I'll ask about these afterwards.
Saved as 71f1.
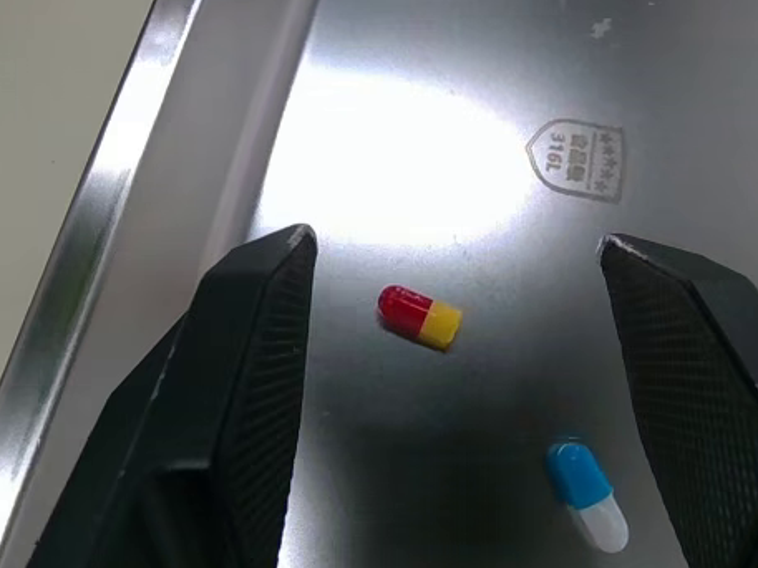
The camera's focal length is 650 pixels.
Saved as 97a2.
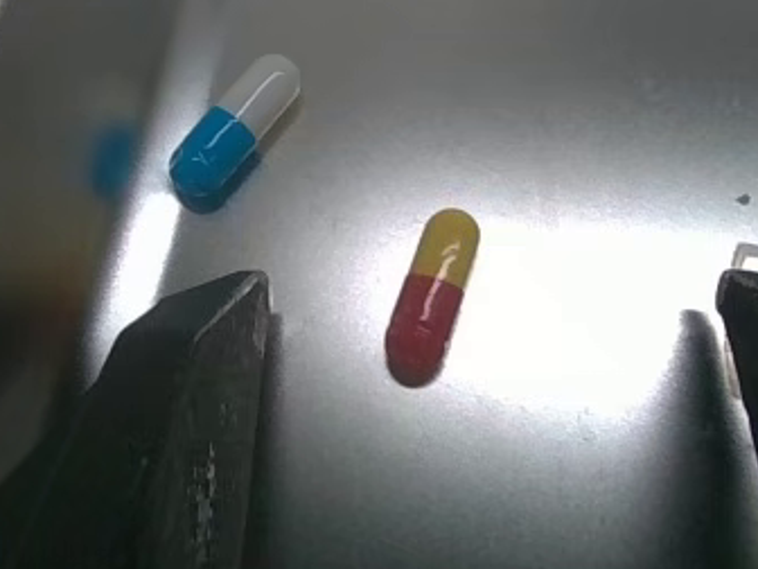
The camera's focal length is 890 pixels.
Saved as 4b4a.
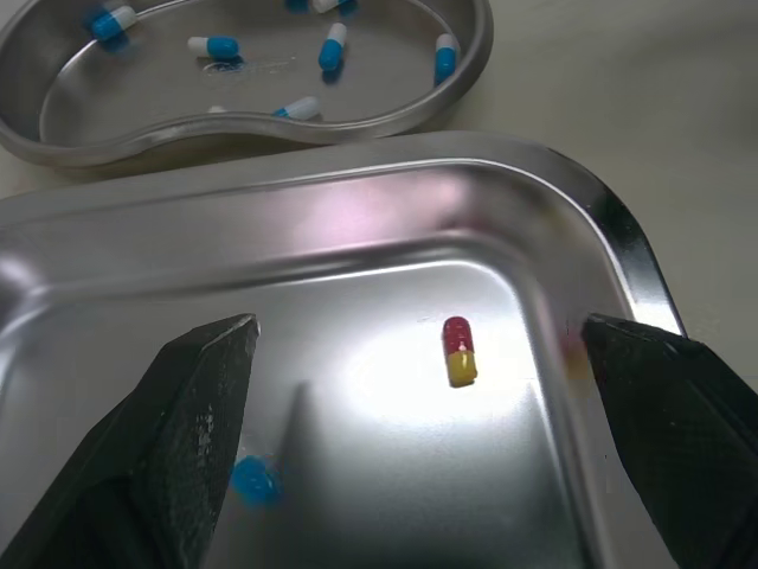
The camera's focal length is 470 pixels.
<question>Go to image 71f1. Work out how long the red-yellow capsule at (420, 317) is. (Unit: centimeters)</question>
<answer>approx. 1.8 cm</answer>
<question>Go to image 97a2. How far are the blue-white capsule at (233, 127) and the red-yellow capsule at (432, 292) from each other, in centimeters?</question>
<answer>approx. 3.4 cm</answer>
